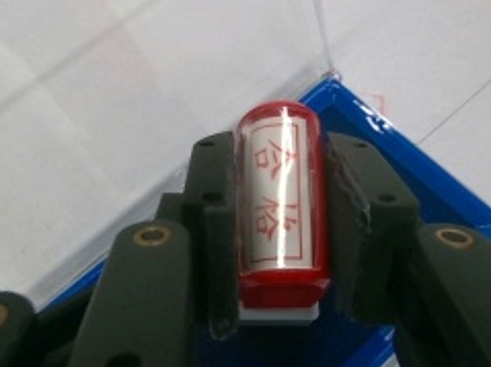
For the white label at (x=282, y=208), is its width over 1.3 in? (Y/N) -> N
